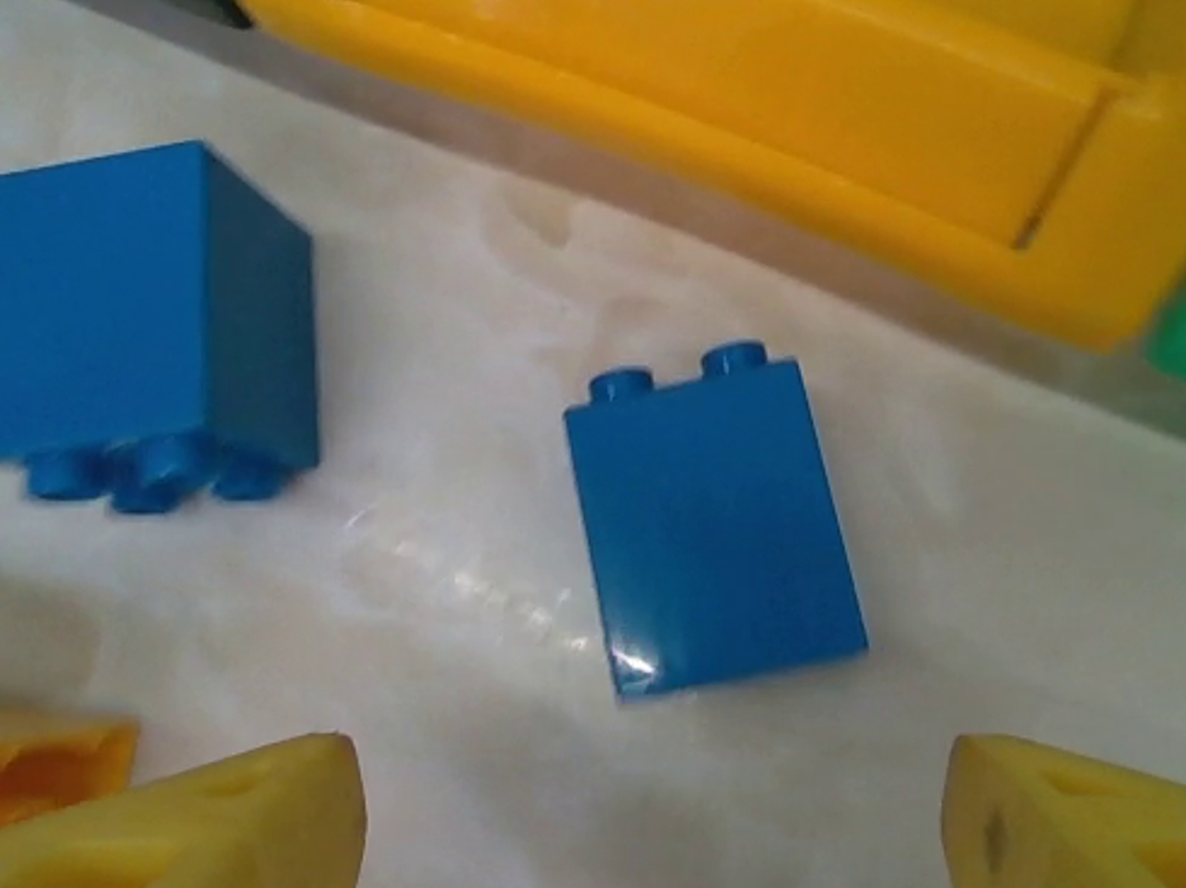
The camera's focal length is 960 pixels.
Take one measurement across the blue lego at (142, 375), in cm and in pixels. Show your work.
True size ~ 4.9 cm
Endpoints: (134, 152), (148, 510)
Apparent size = sqrt((148 - 134)**2 + (510 - 152)**2) = 358 px
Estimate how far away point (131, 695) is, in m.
0.140
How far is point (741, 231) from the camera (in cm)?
14.4
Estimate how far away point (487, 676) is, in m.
0.134
